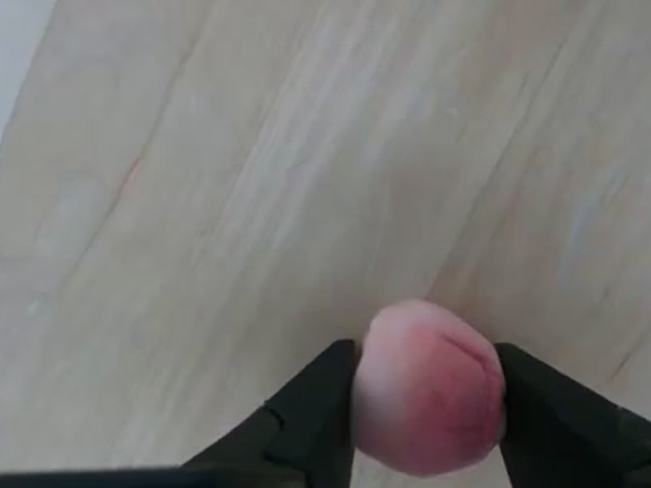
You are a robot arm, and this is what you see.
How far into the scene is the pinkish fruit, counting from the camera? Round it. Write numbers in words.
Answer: eight centimetres
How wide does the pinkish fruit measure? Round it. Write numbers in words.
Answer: three centimetres
